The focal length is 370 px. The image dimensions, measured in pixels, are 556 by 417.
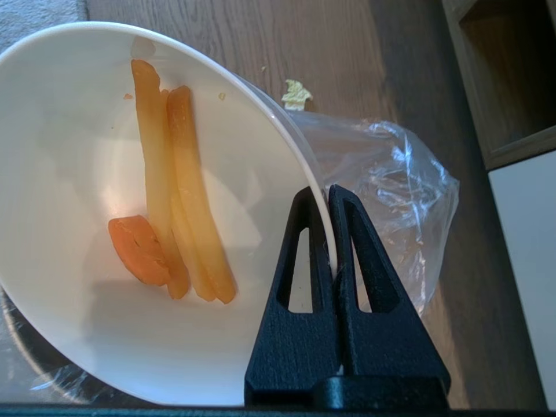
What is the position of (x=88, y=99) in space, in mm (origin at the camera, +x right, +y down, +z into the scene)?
(-65, -37, 131)

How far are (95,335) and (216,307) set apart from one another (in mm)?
45

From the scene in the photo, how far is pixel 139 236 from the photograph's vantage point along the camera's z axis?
144mm

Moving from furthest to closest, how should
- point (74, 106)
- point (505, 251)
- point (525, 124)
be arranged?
point (505, 251) → point (525, 124) → point (74, 106)

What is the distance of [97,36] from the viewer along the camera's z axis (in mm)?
102

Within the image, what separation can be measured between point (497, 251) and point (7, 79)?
624 mm

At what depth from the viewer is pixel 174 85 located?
128 mm

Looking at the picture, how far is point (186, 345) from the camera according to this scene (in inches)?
5.69

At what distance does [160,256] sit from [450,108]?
1.902 feet

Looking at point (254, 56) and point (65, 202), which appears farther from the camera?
point (254, 56)

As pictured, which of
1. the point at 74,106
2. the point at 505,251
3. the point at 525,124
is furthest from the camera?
the point at 505,251

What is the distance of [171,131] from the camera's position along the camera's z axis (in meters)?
0.13

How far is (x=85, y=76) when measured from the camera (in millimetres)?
121

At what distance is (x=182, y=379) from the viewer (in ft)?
0.44

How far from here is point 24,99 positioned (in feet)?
0.38

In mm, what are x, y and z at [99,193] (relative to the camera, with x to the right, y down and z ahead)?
(-72, -6, 153)

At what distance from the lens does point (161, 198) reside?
0.450 ft

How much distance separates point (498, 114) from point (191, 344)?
45.5 cm

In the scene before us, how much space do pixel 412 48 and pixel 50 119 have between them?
1.982 feet

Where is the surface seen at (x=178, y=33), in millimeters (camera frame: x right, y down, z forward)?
(-150, -266, 571)

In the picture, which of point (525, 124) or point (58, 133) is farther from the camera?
point (525, 124)
